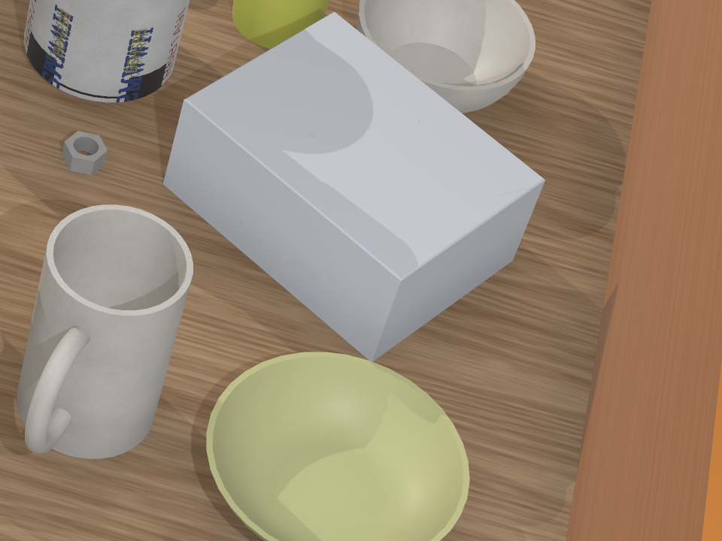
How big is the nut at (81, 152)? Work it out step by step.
Physical size ≈ 2.2 cm
Edge pixels: (63, 148), (105, 157)
Apparent size = √((105 − 63)² + (157 − 148)²) = 43 px
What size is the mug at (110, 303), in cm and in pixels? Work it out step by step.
Physical size ≈ 12.1 cm
Edge pixels: (79, 457), (130, 206)
Apparent size = √((130 − 79)² + (457 − 206)²) = 256 px
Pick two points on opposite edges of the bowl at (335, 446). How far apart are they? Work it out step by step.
Physical size ≈ 12.3 cm
Edge pixels: (207, 446), (463, 446)
Apparent size = 463 − 207 = 256 px
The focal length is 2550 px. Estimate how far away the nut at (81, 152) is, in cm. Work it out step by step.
Distance = focal length × physical size / apparent size = 2550 × 2.2 / 43 = 130.5 cm
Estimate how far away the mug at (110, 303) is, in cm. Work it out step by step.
Distance = focal length × physical size / apparent size = 2550 × 12.1 / 256 = 120.5 cm
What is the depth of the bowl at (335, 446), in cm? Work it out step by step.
Distance = focal length × physical size / apparent size = 2550 × 12.3 / 256 = 122.5 cm
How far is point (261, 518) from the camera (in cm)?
117.0
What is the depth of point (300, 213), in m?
1.241
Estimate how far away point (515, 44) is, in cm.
139.8
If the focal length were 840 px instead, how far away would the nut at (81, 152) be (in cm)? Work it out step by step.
Distance = focal length × physical size / apparent size = 840 × 2.2 / 43 = 43.0 cm
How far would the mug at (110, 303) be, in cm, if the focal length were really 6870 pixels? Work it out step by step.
Distance = focal length × physical size / apparent size = 6870 × 12.1 / 256 = 324.7 cm
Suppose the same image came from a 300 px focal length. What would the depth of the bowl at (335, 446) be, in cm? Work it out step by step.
Distance = focal length × physical size / apparent size = 300 × 12.3 / 256 = 14.4 cm
